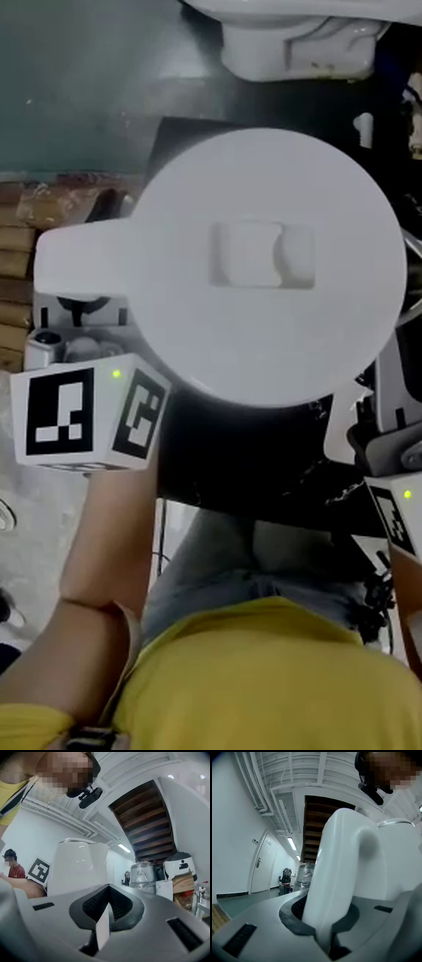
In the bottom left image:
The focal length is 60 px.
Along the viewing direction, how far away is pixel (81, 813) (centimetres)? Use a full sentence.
The photo places pixel (81, 813) at a depth of 171cm.
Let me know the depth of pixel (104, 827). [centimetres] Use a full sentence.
Pixel (104, 827) lies at roughly 193cm from the camera.
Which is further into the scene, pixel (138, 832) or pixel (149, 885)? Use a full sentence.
Comparing pixel (149, 885) and pixel (138, 832), the more distant object is pixel (138, 832).
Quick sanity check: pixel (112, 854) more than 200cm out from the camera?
yes
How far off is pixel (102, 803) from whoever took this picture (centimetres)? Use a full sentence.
Relative to the camera, pixel (102, 803) sits at a depth of 121cm.
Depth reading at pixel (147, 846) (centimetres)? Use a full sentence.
From where the picture was taken, pixel (147, 846) is about 167cm away.
